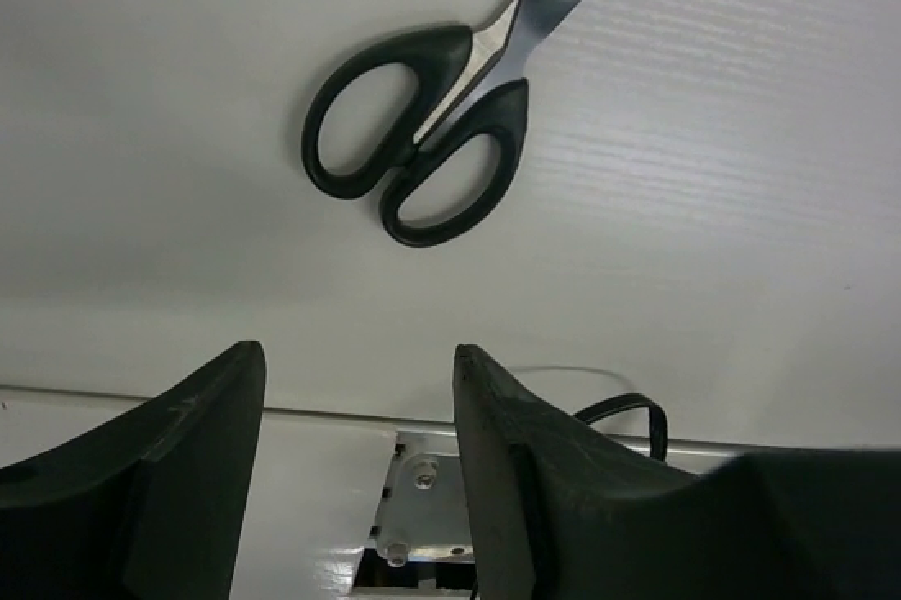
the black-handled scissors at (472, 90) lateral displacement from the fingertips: right: 0.032 m
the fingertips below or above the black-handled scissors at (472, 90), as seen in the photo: below
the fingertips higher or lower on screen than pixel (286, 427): higher
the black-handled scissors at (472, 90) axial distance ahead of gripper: 0.075 m
